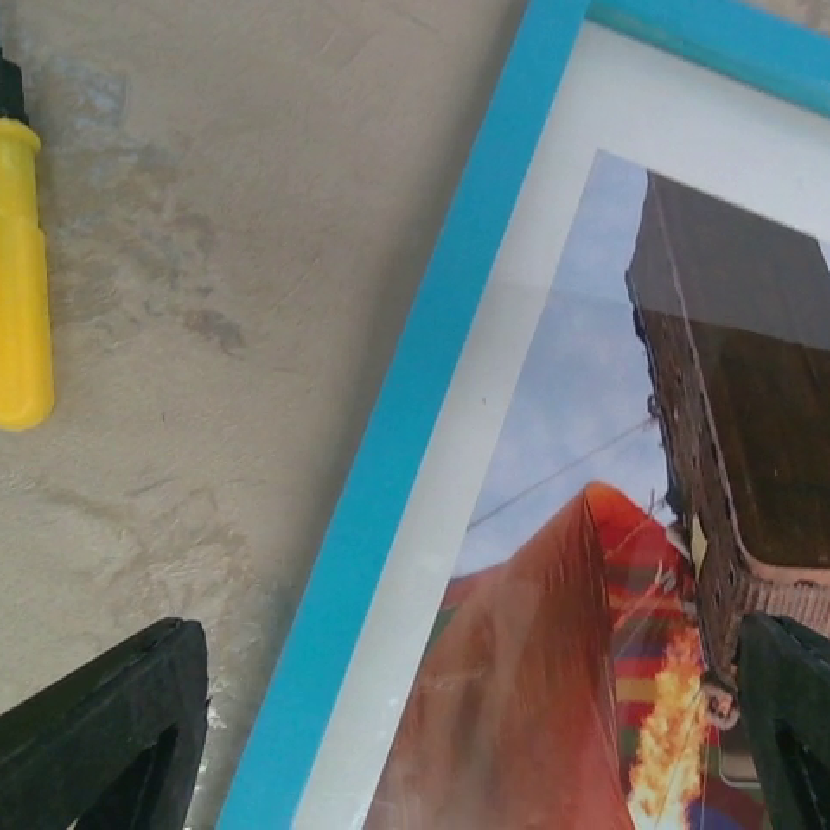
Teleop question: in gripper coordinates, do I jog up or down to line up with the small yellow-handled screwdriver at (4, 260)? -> up
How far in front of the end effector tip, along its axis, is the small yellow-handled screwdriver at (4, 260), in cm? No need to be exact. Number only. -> 10
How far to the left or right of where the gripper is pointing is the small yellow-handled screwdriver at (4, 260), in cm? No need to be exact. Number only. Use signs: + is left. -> +12
